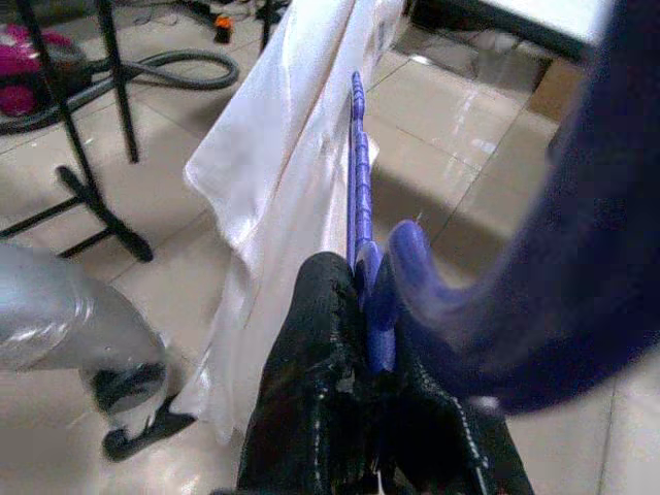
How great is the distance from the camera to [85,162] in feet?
3.140

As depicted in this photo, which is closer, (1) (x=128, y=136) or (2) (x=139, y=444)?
(2) (x=139, y=444)

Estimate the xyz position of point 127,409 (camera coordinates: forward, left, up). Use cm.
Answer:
(50.9, 24.6, -20.6)

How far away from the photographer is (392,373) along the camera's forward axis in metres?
0.067

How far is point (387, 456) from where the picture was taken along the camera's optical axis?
0.065m

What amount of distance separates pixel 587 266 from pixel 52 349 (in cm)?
38.7

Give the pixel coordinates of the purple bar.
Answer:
[358,175]

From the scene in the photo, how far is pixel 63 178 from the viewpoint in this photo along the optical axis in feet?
3.568

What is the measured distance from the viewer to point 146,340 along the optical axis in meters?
0.478

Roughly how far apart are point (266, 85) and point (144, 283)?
0.801 metres

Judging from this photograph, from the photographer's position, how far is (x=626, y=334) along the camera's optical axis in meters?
0.047

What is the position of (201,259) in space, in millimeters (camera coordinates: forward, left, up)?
(990, 299, -39)

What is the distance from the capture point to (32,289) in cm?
30.7

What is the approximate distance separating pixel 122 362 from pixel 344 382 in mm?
456

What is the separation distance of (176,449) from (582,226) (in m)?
0.867

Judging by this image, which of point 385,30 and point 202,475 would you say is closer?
point 385,30

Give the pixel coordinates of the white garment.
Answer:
[290, 206]

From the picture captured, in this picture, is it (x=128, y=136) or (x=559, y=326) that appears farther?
(x=128, y=136)

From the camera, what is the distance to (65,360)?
36.3cm
